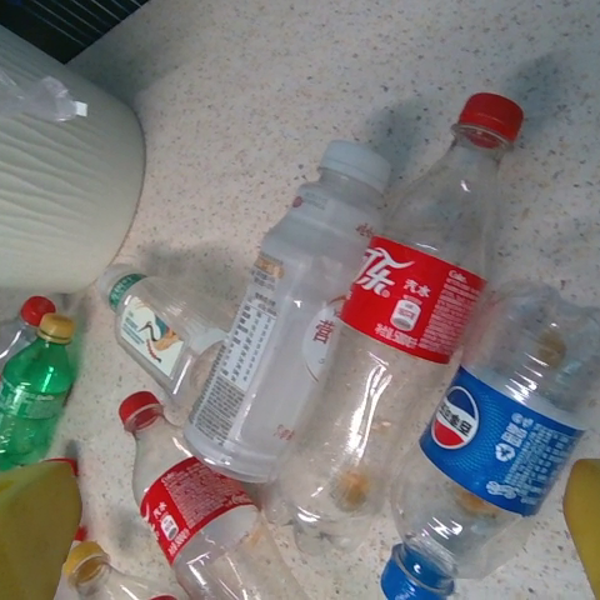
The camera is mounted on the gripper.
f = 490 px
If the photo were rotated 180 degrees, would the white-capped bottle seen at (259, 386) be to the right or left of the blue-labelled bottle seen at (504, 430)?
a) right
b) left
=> a)
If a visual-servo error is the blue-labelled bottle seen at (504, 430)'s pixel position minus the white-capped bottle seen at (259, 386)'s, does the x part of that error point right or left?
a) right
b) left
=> a)
